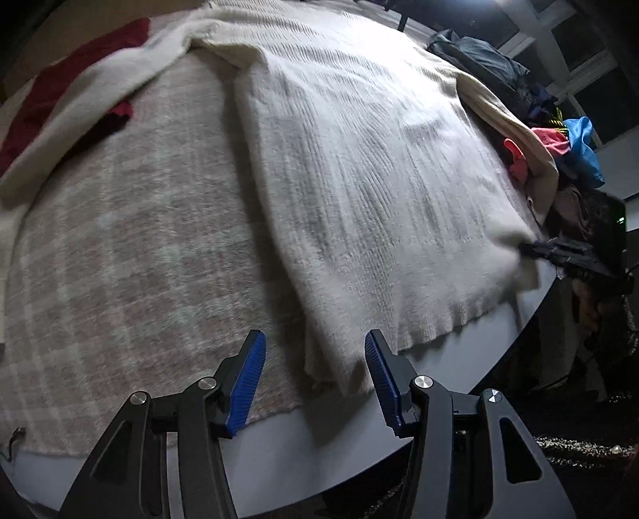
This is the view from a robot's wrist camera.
closest between point column 217, row 411 and point column 485, row 127: point column 217, row 411
closest between point column 215, row 384 and point column 503, row 127: point column 215, row 384
closest between point column 407, row 404 and point column 474, row 268: point column 407, row 404
spatial distance point column 485, row 127 to point column 217, row 411: 52.3 centimetres
distance from camera to point column 508, row 266: 21.5 centimetres
d(point column 407, row 404, point column 508, row 266): 24.0 centimetres
